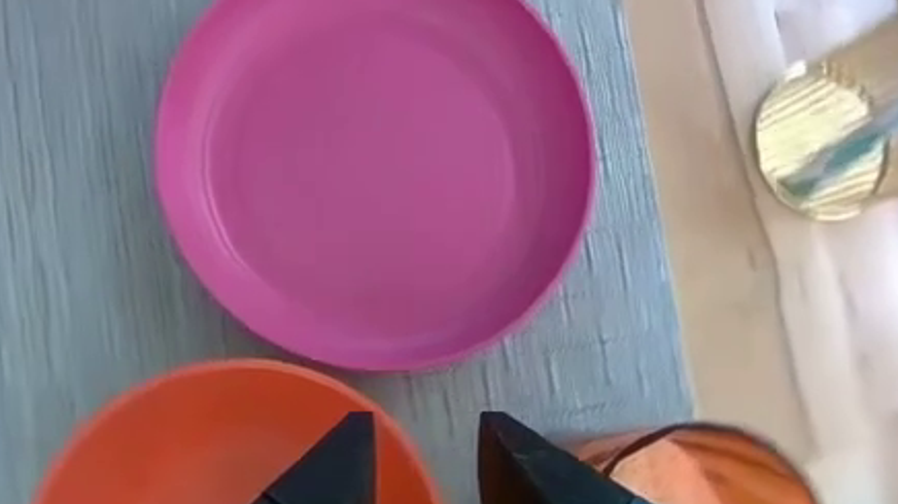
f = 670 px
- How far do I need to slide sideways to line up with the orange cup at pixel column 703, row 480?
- 11.3 cm to the right
